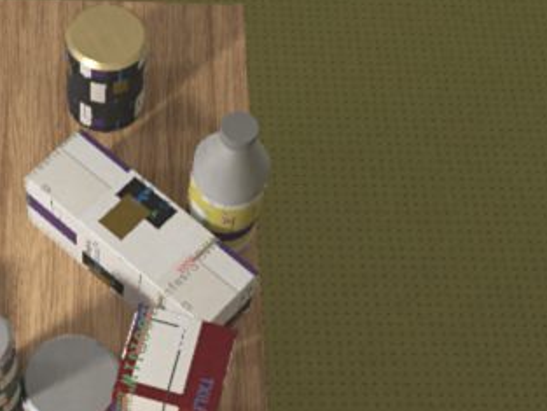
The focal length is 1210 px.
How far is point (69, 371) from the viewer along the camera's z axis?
0.992m

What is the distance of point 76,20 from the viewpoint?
1.077 metres

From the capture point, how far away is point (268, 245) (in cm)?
199.6

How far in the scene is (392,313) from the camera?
77.42 inches

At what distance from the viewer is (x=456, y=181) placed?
6.922 feet

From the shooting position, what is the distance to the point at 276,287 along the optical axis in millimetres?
1960
